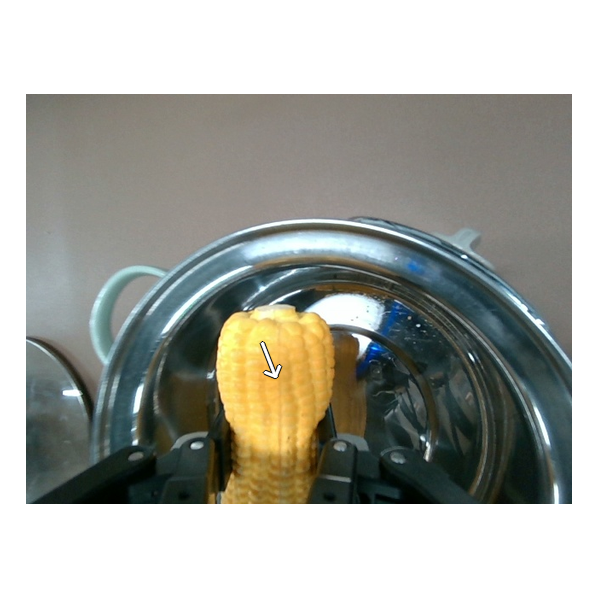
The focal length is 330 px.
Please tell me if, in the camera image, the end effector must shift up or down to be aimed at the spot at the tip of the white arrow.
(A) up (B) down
(A)
